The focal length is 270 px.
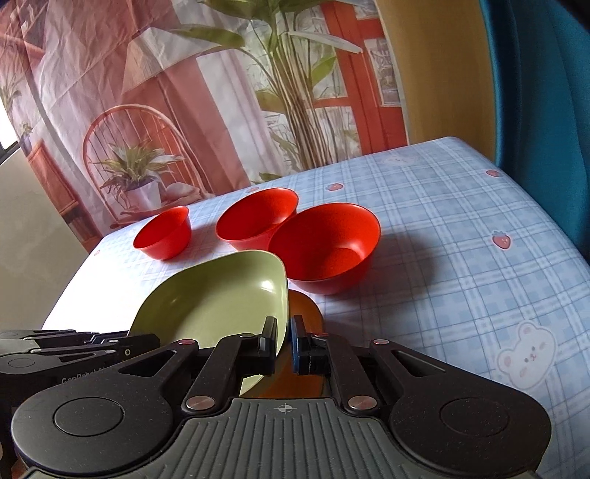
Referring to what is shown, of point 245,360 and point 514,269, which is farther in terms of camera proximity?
point 514,269

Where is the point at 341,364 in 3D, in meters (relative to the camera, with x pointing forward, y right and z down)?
(0.075, 0.017, 0.031)

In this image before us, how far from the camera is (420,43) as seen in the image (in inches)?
14.90

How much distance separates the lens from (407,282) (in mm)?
259

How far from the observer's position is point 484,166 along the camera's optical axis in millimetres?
351

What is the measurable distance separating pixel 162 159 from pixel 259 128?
284 millimetres

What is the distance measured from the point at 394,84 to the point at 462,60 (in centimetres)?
18.1

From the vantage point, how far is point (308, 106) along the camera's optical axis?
52.6 centimetres

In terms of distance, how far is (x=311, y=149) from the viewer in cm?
59.8

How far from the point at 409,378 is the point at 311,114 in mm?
584

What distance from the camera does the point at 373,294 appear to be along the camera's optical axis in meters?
0.264

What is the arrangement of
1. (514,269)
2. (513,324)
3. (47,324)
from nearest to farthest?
(513,324) → (514,269) → (47,324)

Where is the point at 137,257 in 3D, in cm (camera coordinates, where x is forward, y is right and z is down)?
(51.3, -29.5, 0.1)

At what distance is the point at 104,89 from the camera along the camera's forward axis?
1.712 feet

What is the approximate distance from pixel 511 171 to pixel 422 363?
673 millimetres

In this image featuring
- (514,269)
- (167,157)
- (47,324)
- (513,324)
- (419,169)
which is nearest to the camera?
(513,324)

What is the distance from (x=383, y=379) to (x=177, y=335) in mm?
182

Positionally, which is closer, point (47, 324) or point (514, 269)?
point (514, 269)

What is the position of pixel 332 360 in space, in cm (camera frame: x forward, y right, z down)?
(7.8, 1.5, 3.1)

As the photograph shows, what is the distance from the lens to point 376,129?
520mm

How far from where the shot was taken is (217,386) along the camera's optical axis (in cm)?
6.3

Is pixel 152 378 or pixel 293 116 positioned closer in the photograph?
pixel 152 378

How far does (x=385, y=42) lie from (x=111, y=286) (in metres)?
0.720
